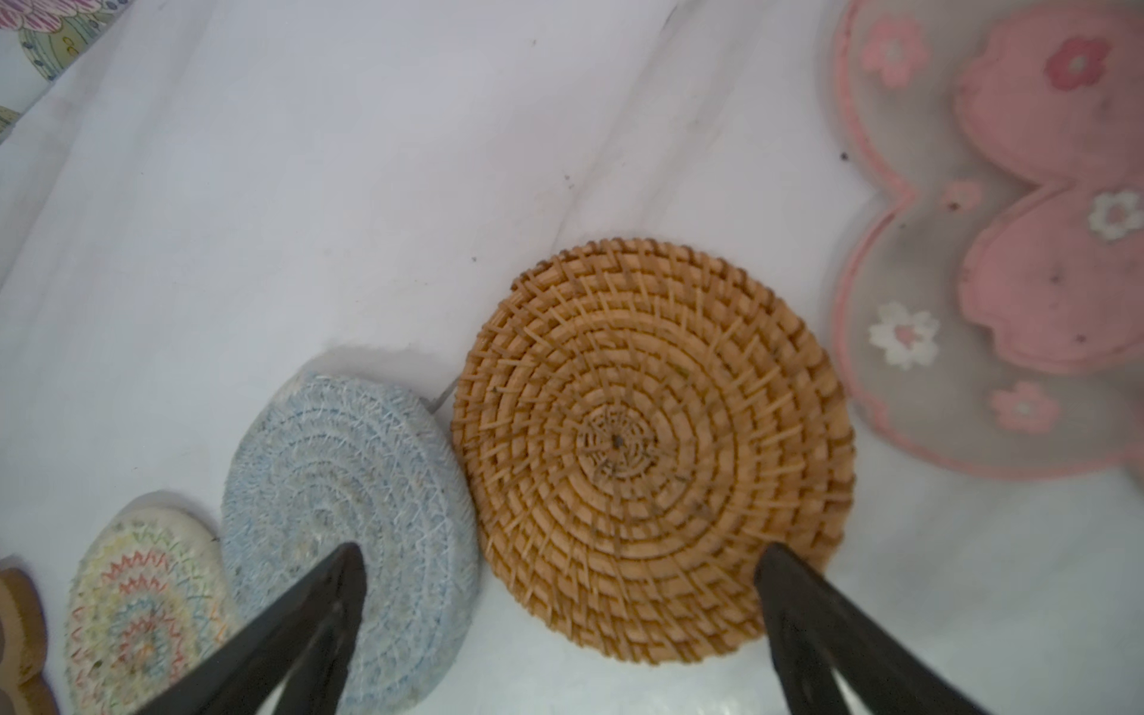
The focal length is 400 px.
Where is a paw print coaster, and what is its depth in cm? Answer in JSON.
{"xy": [991, 95], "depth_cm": 9.2}
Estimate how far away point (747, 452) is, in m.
0.101
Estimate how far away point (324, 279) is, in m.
0.147
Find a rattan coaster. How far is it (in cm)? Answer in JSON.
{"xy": [653, 438], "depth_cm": 10.9}
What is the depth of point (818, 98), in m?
0.103
